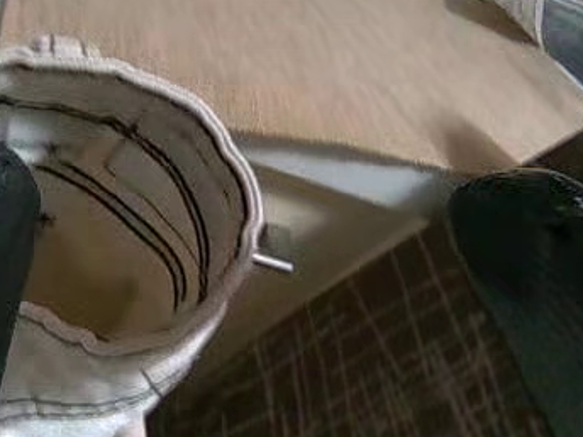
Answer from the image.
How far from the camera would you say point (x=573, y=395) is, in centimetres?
Estimated at 8.4 centimetres.
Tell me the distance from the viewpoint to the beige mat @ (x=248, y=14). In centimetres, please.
Approximately 39.0 centimetres.
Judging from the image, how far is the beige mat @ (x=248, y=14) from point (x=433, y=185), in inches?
That's roughly 5.6 inches.
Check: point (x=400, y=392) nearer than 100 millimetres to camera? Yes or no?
No
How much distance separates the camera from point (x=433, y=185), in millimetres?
Point (x=433, y=185) sits about 369 millimetres away.
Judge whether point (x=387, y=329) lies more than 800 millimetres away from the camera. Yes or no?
No
